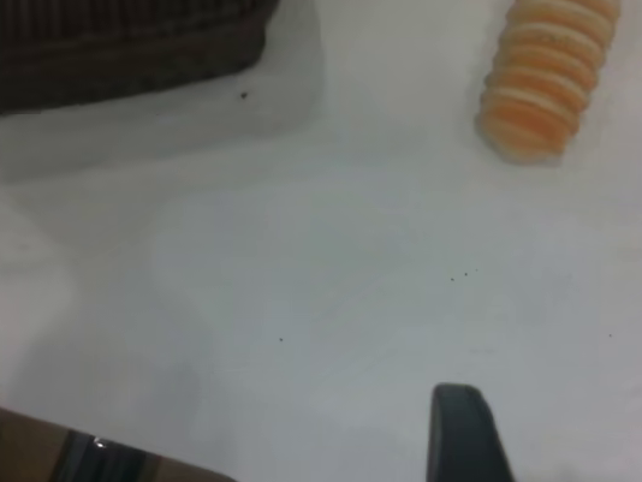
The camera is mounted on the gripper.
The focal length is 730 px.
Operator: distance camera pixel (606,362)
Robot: 42.7 centimetres
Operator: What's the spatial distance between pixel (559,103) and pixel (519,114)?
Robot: 2.4 centimetres
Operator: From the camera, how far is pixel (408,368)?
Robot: 44.3 centimetres
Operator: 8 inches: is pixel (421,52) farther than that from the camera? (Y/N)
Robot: Y
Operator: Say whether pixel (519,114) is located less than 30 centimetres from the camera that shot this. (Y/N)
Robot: N
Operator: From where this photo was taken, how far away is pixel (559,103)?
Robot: 44.0 centimetres
